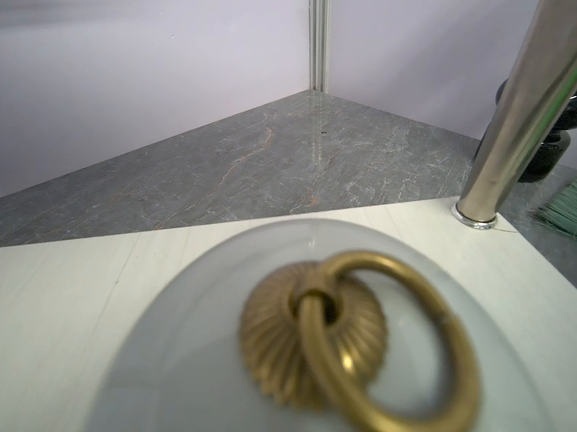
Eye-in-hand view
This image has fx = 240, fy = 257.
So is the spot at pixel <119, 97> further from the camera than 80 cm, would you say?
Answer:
No.
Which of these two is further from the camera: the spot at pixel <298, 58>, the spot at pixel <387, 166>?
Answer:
The spot at pixel <298, 58>.
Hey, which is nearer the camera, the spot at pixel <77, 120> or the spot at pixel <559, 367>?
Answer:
The spot at pixel <559, 367>.
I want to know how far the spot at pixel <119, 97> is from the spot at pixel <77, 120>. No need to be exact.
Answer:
7 cm.
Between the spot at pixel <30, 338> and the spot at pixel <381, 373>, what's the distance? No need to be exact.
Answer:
17 cm.
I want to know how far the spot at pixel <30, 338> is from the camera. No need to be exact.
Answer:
13 cm.
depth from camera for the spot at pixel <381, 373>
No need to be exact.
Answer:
8 cm.
